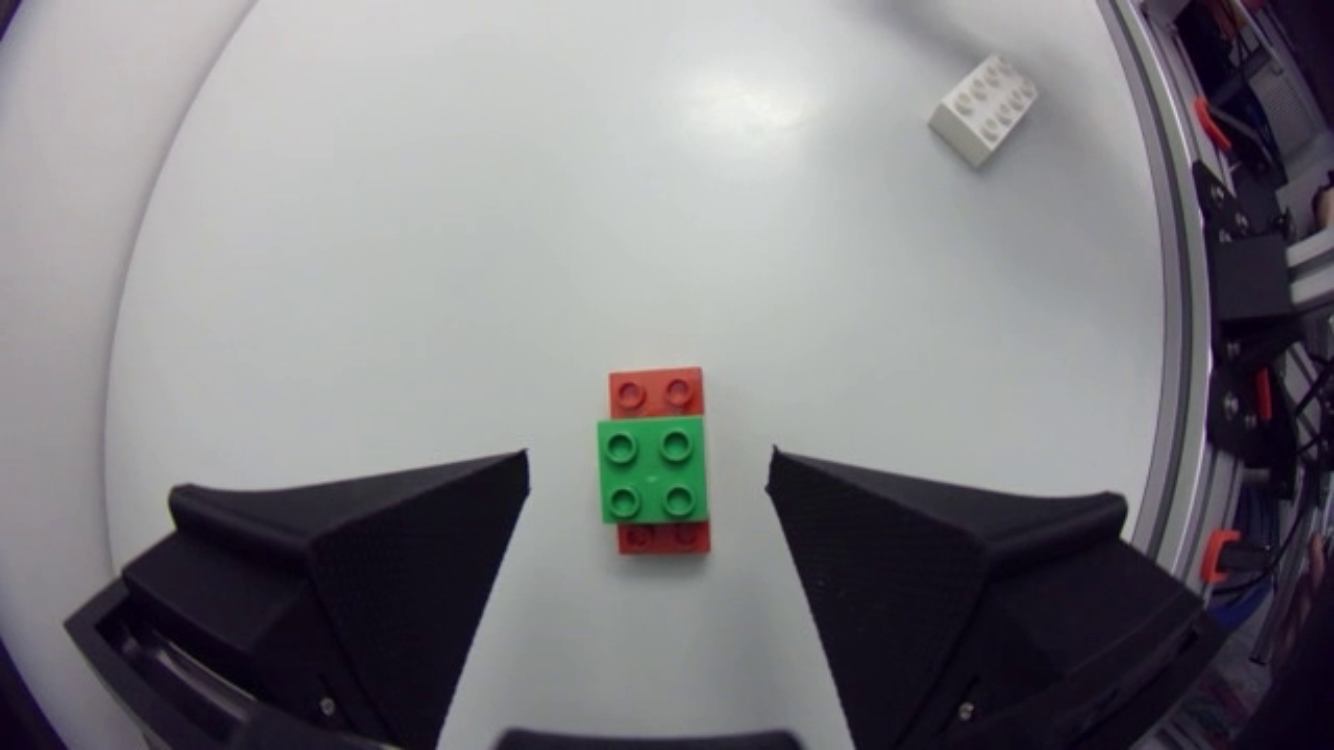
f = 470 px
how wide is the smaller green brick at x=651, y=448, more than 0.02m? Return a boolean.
True
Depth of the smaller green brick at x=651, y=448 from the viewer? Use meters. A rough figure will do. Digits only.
0.14
